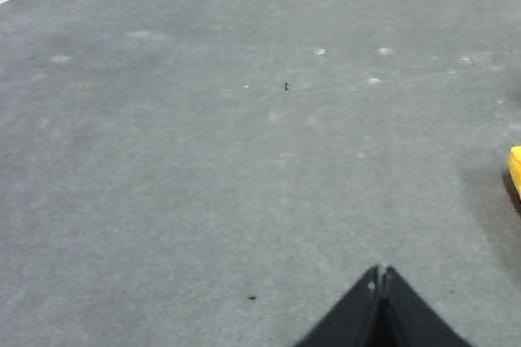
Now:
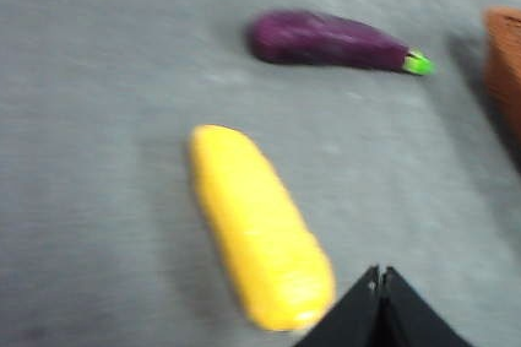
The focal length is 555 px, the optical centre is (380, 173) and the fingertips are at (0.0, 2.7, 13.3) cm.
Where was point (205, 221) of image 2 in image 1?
out of view
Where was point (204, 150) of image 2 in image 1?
[520, 161]
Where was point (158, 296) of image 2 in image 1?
[498, 282]
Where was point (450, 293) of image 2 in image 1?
out of view
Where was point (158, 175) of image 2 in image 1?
[481, 195]
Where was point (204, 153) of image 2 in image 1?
out of view
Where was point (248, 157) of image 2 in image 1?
out of view
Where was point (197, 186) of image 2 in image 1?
[519, 195]
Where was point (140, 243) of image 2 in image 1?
[472, 243]
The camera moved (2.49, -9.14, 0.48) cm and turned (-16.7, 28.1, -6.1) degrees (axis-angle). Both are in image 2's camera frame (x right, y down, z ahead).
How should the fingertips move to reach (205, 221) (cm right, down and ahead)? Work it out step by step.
Match in image 1: out of view, so can't triangulate
Depth by eye ≈ 31.9 cm
Right of the camera = (x - centre x) × depth / focal length = (205 - 380) × 31.9 / 555 = -10.1 cm
Down from the camera = (y - centre y) × depth / focal length = (221 - 173) × 31.9 / 555 = 2.8 cm
Offset = (right, down, depth) - fingertips = (-10.1, 2.8, 31.9) - (0.0, 2.7, 13.3) = (-10.1, 0.1, 18.6) cm
If I closed now, would that point be between the fingertips? no
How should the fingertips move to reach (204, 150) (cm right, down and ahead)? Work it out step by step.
Match in image 1: (520, 161)
Lens distortion: small
Without the rotation = (520, 161) rotated by (16.7, -28.1, 6.1) degrees = (251, -9)
Disparity in y = -9 - 150 = -159 px
Pixels from centre = -9 - 173 = -182 px
Depth = (focal length × move down - pixels from centre × move ahead) / disparity = (555 × (-9.14) - (-182) × 0.48) / (-159) = (-5072.7 - (-87.36)) / (-159) = -4985.34 / (-159) = 31.4 cm
Right of the camera = (x - centre x) × depth / focal length = (204 - 380) × 31.4 / 555 = -10.0 cm
Down from the camera = (y - centre y) × depth / focal length = (150 - 173) × 31.4 / 555 = -1.3 cm
Offset = (right, down, depth) - fingertips = (-10.0, -1.3, 31.4) - (0.0, 2.7, 13.3) = (-10.0, -4.0, 18.1) cm
If I closed now, would that point be between the fingertips? no
